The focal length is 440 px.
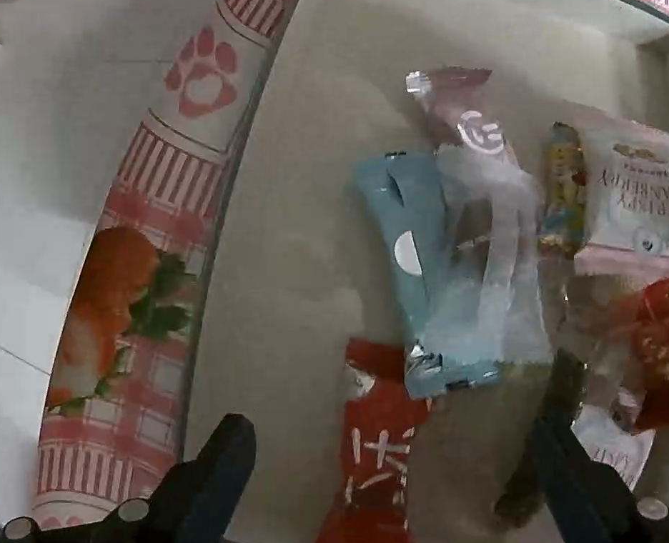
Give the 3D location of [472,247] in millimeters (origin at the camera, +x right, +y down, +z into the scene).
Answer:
(49, -9, 153)

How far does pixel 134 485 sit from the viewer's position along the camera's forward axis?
0.18m

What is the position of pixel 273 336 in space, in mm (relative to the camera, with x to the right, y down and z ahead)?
(-26, 27, 182)

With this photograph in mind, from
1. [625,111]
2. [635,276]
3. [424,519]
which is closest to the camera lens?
[635,276]

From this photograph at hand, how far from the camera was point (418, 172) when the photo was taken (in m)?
0.17

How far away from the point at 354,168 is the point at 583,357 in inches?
4.71

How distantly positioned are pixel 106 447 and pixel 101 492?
0.084ft

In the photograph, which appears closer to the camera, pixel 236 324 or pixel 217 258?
pixel 217 258

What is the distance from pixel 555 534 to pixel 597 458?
0.04 m

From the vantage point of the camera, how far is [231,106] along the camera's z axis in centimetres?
20.2

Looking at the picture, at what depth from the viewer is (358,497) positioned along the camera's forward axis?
0.450 feet

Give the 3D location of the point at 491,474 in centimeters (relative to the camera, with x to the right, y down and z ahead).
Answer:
(6.4, 8.5, 16.1)

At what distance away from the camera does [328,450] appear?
0.17m

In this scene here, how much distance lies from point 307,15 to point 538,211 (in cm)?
14.6

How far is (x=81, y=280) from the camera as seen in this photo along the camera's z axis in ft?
0.54

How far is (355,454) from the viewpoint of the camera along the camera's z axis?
146 millimetres

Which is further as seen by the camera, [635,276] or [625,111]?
[625,111]

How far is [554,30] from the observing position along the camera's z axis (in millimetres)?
197

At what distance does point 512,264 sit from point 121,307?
16.5 centimetres

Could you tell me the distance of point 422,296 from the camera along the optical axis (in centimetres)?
15.9

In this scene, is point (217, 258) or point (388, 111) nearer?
point (217, 258)

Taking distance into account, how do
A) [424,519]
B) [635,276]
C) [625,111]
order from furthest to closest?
1. [625,111]
2. [424,519]
3. [635,276]

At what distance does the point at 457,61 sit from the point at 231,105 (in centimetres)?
11.3
